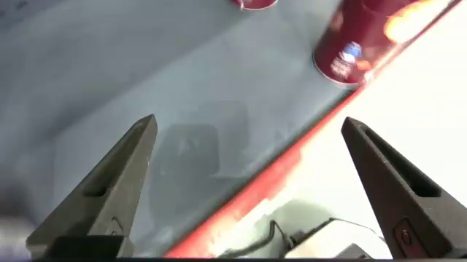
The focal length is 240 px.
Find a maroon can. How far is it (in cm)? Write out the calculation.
Pixel: (354, 46)
Endpoints: (332, 17), (392, 50)
Span in the image = sqrt((392 - 332)^2 + (50 - 17)^2) = 68 px
Physical span ≈ 5.8 cm
Distance from the camera = focal length * physical span / span in the image = 240 * 5.8 / 68 = 20.5 cm
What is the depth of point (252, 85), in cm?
24.1
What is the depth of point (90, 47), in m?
0.26
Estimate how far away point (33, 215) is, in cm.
18.7
